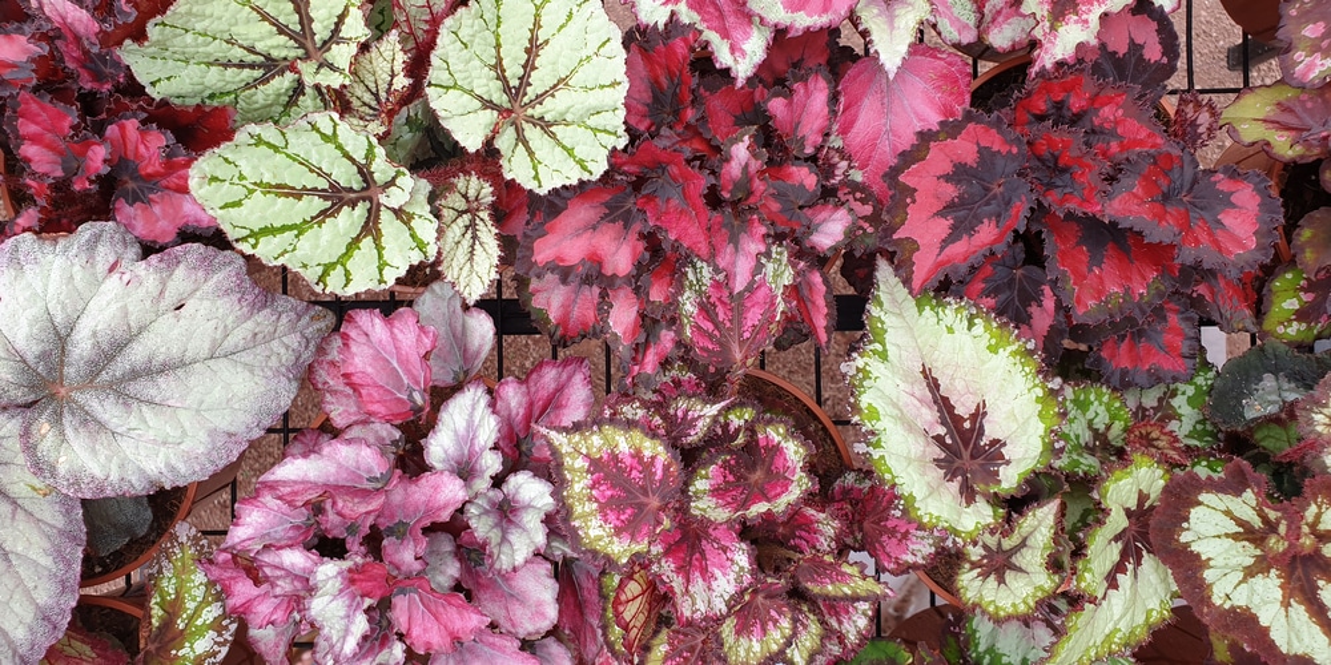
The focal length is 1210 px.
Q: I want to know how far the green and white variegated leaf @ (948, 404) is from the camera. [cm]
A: It's about 69.0 centimetres away.
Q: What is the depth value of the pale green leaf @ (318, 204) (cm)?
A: 65.4 centimetres.
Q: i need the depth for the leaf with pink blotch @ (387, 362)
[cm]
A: The leaf with pink blotch @ (387, 362) sits about 69.2 centimetres away.
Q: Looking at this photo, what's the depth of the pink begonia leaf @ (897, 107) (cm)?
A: The depth is 71.8 centimetres.
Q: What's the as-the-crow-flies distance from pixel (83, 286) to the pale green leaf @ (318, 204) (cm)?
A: I'd say 15.2 centimetres.
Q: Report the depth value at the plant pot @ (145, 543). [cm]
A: Somewhere near 80.6 centimetres.
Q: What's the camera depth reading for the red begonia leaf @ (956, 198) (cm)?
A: Around 67.3 centimetres.
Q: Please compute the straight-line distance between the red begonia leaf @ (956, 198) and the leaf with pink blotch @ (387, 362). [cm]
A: Straight line: 33.3 centimetres.
